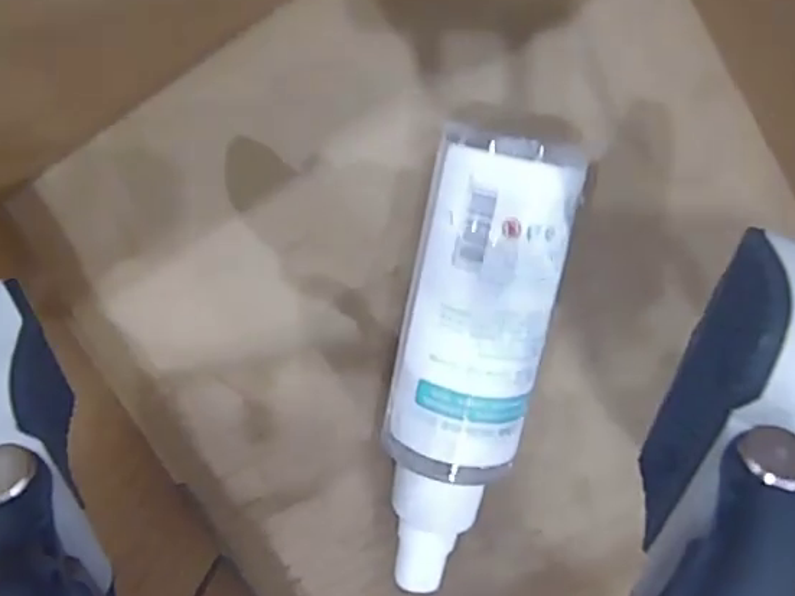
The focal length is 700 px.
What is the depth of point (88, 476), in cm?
21.5
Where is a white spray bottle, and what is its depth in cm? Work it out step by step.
Position in the image: (481, 299)
Edge pixels: (395, 349), (535, 378)
Span in pixels = √((535 − 395)² + (378 − 349)²) = 143 px
Actual span ≈ 4.0 cm
Distance = focal length × actual span / span in pixels = 700 × 4.0 / 143 = 19.6 cm
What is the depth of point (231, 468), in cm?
24.7
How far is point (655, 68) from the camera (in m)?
0.21
